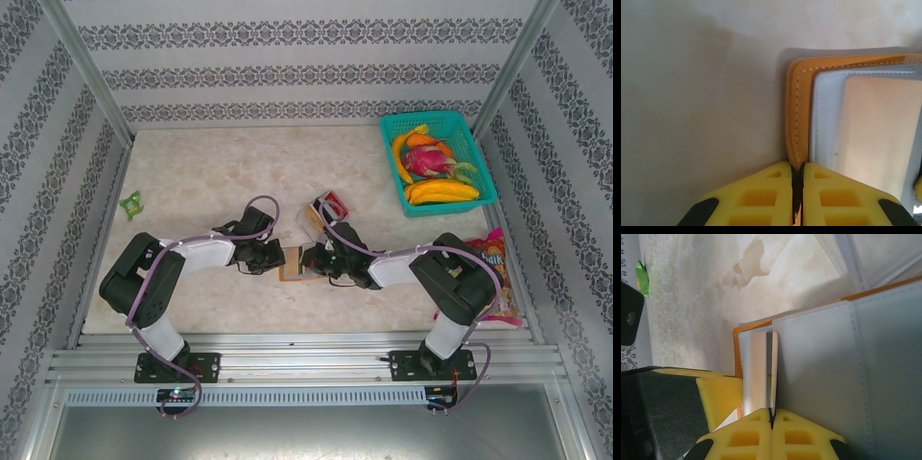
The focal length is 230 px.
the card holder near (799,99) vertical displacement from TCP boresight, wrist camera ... 33 mm up
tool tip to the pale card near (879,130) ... 39 mm
